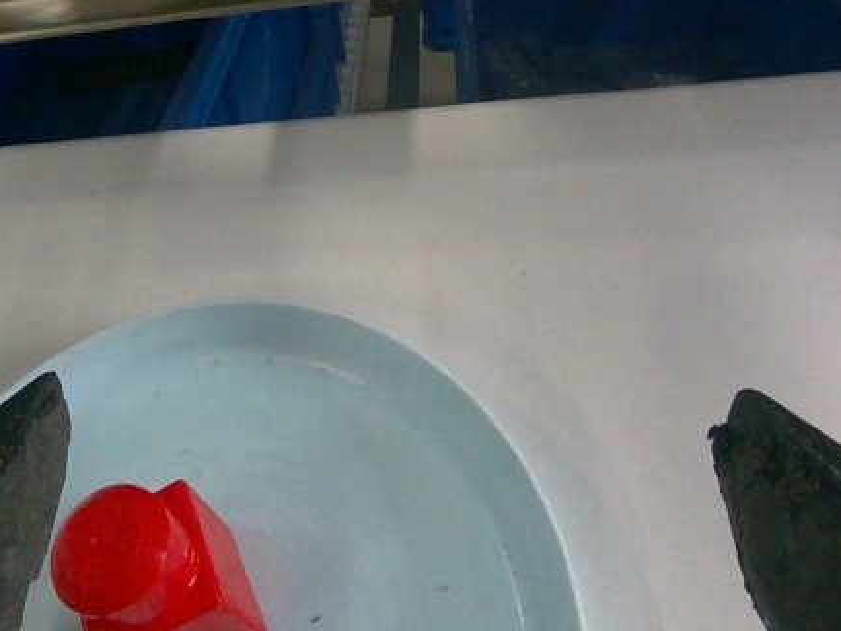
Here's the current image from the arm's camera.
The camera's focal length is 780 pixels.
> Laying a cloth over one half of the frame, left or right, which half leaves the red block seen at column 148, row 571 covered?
left
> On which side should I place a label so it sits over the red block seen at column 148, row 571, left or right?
left
